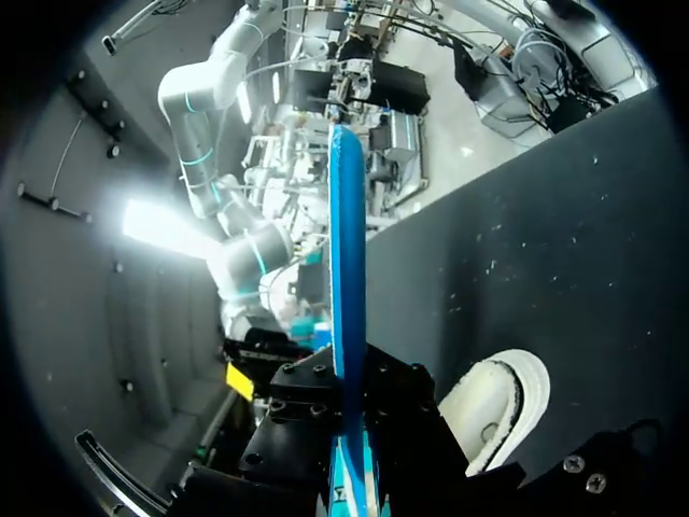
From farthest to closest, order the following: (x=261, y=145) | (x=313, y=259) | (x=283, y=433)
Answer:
(x=313, y=259) > (x=261, y=145) > (x=283, y=433)

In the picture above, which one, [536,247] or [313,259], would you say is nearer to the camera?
[536,247]

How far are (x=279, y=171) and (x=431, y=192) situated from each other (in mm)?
1190

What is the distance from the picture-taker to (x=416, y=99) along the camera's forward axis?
1.573 metres

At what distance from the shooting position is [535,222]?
0.145m

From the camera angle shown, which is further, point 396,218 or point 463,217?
point 396,218

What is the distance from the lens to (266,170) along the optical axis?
1.333m

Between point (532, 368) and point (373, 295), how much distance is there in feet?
1.572

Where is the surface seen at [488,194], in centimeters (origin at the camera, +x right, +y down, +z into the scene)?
(14.8, -7.6, 20.5)

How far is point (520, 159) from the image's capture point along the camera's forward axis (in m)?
0.154

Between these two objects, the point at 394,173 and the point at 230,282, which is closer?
the point at 230,282

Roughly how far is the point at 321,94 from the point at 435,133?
3.625 ft

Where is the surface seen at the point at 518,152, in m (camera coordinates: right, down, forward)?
(0.726, -0.488, 0.699)

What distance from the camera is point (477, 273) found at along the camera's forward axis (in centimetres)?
22.3

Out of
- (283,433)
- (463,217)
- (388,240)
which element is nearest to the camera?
(283,433)

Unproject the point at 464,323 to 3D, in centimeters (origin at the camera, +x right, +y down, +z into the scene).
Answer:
(13.2, 6.8, 23.6)

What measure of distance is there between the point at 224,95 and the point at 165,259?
10.625ft

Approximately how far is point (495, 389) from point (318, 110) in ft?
8.055

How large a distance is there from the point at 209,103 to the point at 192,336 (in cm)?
430.8

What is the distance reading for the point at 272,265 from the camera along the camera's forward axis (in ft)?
1.368

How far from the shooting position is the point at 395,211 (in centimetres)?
228.6

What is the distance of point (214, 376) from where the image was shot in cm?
397.1

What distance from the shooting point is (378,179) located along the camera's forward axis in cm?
227.9
